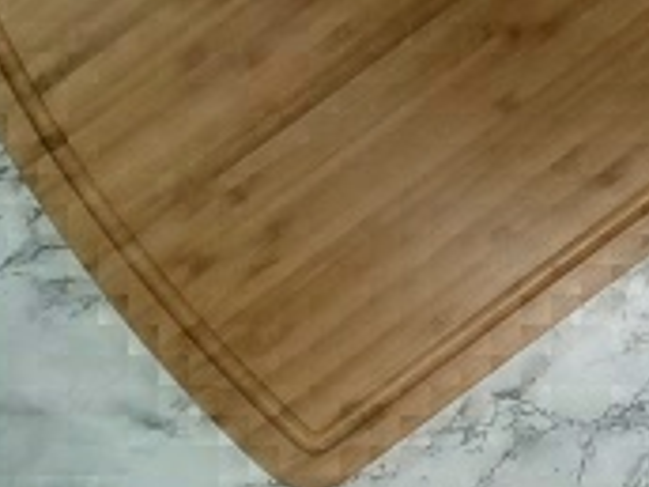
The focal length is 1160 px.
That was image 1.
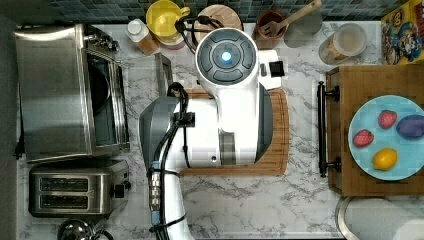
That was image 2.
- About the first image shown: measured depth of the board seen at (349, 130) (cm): 49.6
